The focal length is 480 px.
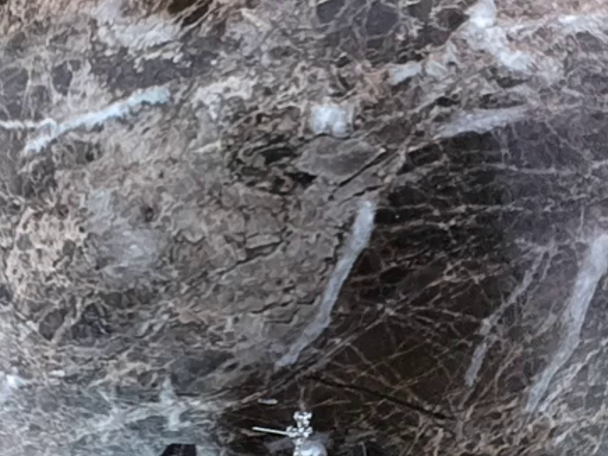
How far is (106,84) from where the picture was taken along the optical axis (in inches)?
4.42

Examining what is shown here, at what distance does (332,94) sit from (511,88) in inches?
1.57

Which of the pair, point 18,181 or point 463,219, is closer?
point 463,219

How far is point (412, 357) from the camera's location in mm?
97

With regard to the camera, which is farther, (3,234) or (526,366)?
(3,234)

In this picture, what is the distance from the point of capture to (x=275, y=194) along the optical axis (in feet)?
0.339

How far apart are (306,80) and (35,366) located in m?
0.103

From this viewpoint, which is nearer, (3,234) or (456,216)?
(456,216)

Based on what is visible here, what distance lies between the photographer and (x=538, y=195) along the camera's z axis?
0.093 m

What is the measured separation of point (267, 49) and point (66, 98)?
57mm

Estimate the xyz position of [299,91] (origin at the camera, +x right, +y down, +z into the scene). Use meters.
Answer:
(-0.001, -0.030, 0.103)

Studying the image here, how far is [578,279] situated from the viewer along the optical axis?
91mm

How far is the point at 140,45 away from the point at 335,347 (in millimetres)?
88

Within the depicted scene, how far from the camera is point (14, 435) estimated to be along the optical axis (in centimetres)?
11.4

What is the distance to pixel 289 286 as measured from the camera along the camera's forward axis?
0.102 metres

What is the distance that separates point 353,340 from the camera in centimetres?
9.9

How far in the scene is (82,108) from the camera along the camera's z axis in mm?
113

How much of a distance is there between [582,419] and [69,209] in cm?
13.4

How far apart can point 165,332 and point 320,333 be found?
36 millimetres

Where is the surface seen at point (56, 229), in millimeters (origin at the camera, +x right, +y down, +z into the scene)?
(-64, 0, 113)

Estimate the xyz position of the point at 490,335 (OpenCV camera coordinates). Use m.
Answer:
(0.039, 0.023, 0.094)
